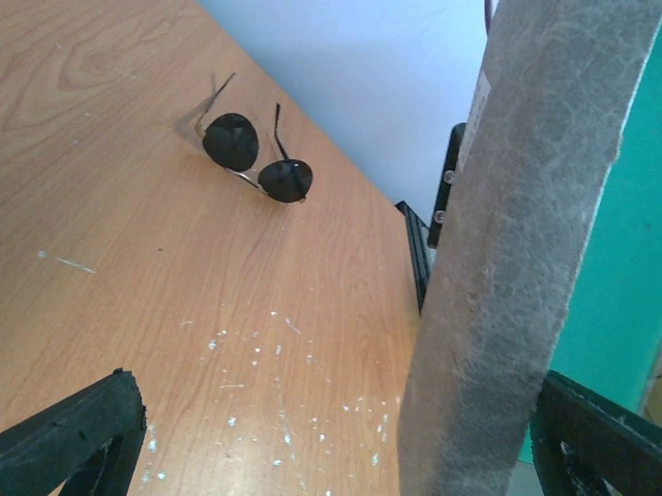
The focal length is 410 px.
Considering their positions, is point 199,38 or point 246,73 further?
point 246,73

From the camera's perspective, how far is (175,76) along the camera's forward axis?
0.438 meters

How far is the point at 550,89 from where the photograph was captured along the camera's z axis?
2.90 inches

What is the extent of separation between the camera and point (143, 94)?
0.383 meters

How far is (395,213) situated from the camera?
2.563 feet

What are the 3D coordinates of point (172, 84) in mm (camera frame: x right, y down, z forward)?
(-165, -175, 427)

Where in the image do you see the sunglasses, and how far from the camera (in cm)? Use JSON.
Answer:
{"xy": [232, 142], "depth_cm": 40.3}

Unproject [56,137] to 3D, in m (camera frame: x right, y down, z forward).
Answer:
(-0.193, -0.079, 0.284)

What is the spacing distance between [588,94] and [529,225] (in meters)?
0.025

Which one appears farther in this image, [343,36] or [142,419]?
[343,36]

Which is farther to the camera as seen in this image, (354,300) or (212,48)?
(212,48)

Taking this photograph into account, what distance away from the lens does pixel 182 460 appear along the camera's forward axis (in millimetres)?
239

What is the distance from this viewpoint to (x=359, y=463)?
35.4cm

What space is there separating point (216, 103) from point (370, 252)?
0.952ft

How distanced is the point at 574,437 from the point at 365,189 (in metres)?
0.659

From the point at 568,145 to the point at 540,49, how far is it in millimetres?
19

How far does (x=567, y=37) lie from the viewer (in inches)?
2.82

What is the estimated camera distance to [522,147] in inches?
3.05
